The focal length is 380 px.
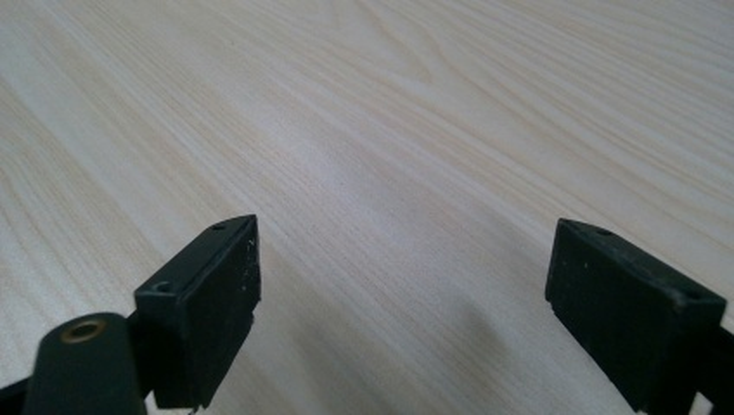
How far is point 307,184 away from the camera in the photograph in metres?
0.140

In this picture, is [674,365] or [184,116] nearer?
[674,365]

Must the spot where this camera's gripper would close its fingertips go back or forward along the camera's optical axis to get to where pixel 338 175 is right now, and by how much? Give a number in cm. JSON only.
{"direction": "forward", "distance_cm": 3.0}

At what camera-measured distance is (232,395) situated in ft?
0.347

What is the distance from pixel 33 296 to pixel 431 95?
159 millimetres

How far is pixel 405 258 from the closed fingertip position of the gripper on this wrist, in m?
0.019

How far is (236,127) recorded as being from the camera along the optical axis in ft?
0.494

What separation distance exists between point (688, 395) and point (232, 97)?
0.542 ft

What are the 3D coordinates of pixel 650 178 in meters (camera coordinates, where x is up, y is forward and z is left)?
(0.011, 0.147, -0.112)

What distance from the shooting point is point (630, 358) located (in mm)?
70

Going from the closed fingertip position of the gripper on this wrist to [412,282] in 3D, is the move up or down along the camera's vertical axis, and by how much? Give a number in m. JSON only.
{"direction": "down", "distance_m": 0.018}

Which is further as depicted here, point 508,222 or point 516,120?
point 516,120

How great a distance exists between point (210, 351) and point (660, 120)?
19.4 cm

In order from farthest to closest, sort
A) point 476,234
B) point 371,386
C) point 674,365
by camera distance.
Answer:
point 476,234, point 371,386, point 674,365

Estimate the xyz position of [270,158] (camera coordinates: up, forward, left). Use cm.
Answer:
(1.9, 14.4, 3.7)

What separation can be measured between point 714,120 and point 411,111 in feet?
0.437

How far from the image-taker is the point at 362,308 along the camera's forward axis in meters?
0.119

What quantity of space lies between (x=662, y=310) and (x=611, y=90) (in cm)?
14.3

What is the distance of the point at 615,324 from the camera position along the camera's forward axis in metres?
0.073

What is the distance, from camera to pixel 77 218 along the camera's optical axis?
0.422 ft

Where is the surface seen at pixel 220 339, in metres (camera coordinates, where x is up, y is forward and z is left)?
(-0.026, 0.072, 0.028)

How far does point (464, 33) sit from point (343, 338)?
0.154m

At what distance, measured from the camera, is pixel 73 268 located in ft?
0.394

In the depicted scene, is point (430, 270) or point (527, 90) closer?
point (430, 270)

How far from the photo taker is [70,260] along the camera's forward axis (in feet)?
0.399

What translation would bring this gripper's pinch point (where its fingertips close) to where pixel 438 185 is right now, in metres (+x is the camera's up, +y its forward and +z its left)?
(0.015, 0.030, -0.018)

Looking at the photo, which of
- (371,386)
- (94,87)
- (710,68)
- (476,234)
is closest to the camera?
(371,386)
